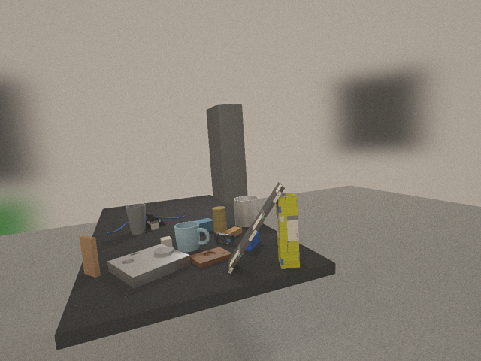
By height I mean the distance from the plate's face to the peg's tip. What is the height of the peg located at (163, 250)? about 0.7 centimeters
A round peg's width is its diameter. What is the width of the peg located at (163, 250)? about 5.0 centimeters
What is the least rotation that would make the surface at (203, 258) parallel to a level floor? about 5 degrees
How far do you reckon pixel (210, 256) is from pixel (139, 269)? about 17.5 centimeters
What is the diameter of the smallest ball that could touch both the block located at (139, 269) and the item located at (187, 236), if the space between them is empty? about 3.2 centimeters
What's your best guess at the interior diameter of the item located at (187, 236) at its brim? about 6.4 centimeters
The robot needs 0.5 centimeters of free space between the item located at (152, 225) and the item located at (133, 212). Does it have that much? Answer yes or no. yes
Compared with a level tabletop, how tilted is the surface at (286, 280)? about 90 degrees
